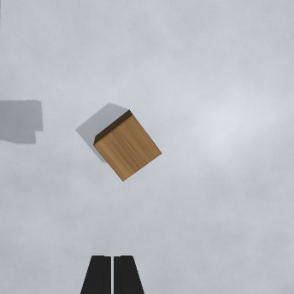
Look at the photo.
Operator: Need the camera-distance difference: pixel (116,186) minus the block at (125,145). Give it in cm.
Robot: 4.3 cm.
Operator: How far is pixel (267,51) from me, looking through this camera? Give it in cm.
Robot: 21.5 cm.
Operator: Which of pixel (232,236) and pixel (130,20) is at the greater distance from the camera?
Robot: Pixel (232,236).
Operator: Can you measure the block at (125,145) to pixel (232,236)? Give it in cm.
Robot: 14.4 cm.
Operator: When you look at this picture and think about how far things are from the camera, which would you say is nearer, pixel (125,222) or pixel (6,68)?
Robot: Pixel (6,68).
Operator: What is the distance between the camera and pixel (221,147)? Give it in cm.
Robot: 22.9 cm.
